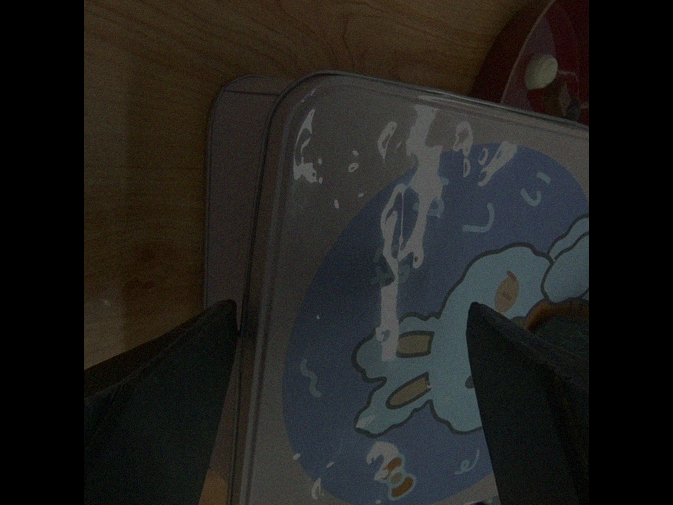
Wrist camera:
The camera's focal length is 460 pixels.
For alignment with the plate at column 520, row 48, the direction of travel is right.
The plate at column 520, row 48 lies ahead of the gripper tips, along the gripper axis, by 21.6 cm.
